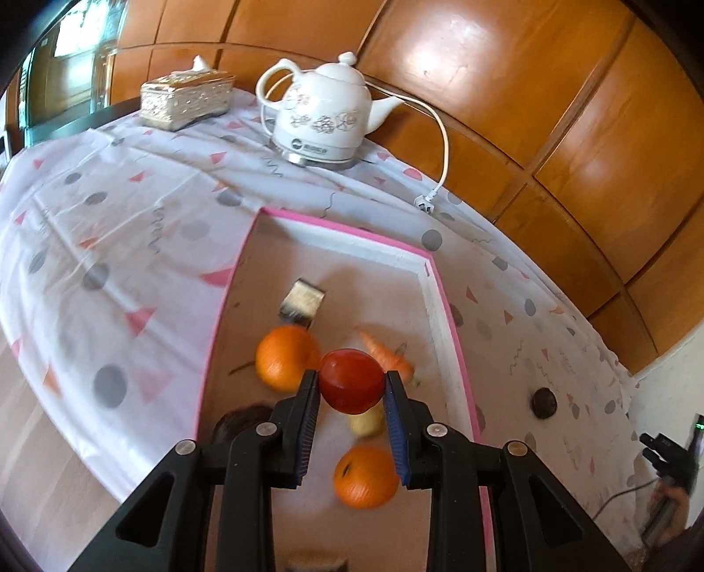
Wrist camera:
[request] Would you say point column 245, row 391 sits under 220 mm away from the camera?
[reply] Yep
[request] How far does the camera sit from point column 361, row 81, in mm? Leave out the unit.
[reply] 298
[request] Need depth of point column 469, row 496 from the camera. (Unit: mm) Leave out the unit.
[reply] 46
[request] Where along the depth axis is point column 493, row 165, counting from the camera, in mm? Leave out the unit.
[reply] 393
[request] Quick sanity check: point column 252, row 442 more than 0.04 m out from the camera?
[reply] Yep
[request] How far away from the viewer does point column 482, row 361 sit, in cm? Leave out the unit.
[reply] 26.4
